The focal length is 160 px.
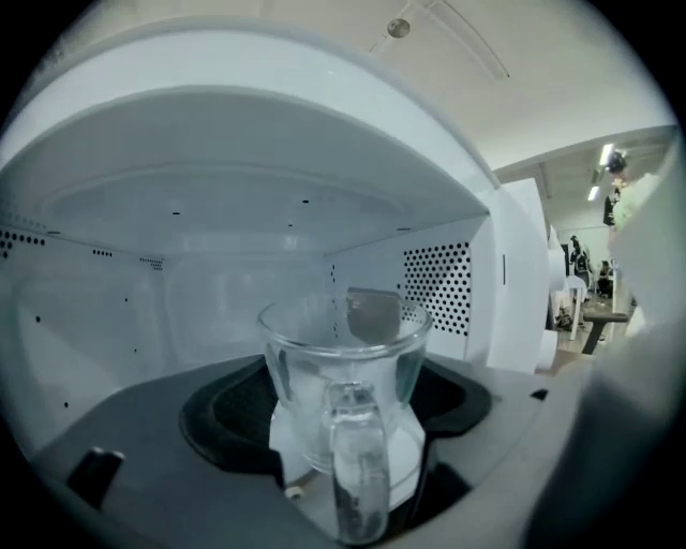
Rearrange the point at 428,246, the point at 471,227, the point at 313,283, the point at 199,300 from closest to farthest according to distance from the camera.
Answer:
the point at 471,227 → the point at 428,246 → the point at 199,300 → the point at 313,283

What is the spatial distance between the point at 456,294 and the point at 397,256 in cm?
6.7

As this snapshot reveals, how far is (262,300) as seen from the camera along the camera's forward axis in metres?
0.259

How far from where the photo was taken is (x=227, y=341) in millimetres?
229

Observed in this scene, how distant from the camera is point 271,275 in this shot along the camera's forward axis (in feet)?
0.871

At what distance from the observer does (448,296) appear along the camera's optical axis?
10.9 centimetres

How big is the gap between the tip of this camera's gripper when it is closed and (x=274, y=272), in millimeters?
209

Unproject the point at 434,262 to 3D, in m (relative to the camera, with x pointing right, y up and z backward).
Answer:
(0.072, 0.010, -0.117)

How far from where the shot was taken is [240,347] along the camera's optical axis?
0.240 metres

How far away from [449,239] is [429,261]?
0.024 metres

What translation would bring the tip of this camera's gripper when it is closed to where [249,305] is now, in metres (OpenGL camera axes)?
(-0.166, 0.002, -0.138)

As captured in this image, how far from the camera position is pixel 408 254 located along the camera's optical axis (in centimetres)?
14.0

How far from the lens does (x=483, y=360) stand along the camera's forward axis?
8.0 centimetres

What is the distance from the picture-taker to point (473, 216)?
8.2cm

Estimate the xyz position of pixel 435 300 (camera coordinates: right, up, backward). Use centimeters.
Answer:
(7.6, -2.1, -12.1)

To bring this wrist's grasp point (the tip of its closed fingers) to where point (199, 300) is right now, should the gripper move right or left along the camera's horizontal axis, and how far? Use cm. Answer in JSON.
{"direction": "left", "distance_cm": 23.5}

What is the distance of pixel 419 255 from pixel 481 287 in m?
0.056

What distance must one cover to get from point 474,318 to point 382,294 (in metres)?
0.098

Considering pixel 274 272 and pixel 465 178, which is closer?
pixel 465 178

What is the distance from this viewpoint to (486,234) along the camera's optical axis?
3.12 inches

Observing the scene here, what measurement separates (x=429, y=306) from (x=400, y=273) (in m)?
0.040

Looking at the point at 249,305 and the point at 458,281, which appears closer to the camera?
the point at 458,281

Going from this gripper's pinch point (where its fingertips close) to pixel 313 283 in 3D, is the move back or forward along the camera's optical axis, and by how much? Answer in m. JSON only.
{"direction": "forward", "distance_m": 0.198}

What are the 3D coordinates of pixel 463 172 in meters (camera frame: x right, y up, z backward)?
(0.056, 0.047, -0.057)

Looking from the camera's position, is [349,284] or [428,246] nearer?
[428,246]

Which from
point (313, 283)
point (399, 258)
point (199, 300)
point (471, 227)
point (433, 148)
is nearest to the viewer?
point (433, 148)

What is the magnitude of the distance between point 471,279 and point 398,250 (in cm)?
7.3
